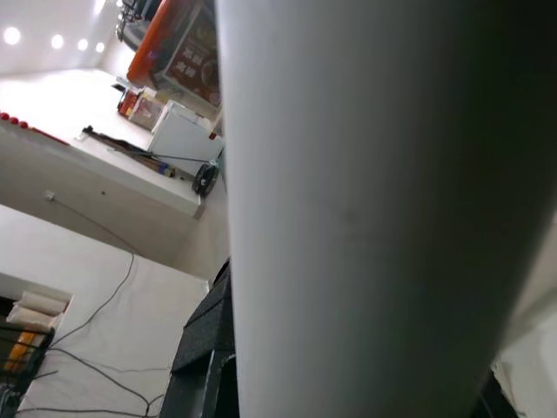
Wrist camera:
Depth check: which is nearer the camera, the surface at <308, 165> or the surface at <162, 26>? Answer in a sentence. The surface at <308, 165> sits closer.
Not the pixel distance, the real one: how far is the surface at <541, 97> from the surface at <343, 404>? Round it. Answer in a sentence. I get 2 inches.
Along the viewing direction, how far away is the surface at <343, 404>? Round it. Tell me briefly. Somewhere near 2 inches.
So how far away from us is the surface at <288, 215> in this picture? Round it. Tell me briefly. Depth: 2 inches.
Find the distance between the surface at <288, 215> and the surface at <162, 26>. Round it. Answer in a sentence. I'd say 43 inches.
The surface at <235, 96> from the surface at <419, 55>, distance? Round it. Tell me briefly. Around 1 inch, point to point.
